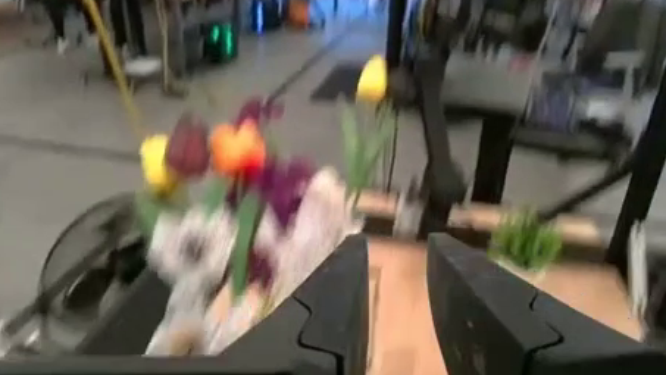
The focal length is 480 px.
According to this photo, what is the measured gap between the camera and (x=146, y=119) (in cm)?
380.8

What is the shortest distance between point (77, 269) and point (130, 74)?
3258 mm

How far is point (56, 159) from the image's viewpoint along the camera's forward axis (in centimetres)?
318.1

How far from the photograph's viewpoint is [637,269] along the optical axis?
0.86m

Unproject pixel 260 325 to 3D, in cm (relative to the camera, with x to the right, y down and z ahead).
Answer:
(-1.0, 1.9, 6.6)

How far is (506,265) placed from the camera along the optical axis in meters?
0.82

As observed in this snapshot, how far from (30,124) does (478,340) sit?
4.30m

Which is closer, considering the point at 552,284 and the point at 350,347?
the point at 350,347

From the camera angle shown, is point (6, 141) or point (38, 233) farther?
point (6, 141)

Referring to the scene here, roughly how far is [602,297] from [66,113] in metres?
4.06

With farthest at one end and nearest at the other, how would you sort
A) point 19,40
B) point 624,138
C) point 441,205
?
point 19,40 > point 624,138 > point 441,205

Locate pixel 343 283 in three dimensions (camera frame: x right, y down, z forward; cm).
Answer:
(0.2, 1.6, 8.0)

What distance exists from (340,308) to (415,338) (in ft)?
2.46

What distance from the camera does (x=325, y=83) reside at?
15.965ft

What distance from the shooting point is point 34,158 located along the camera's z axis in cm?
319.2

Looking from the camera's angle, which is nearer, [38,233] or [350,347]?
[350,347]

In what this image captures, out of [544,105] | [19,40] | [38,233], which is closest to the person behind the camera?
[544,105]

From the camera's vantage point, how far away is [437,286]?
0.10 metres

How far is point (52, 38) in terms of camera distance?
5571 millimetres

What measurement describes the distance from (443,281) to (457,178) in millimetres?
887

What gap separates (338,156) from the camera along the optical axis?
3.36 metres

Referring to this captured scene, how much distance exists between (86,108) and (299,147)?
1.90 meters

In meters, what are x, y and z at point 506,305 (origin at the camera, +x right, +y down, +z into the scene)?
(0.026, 0.017, 0.070)
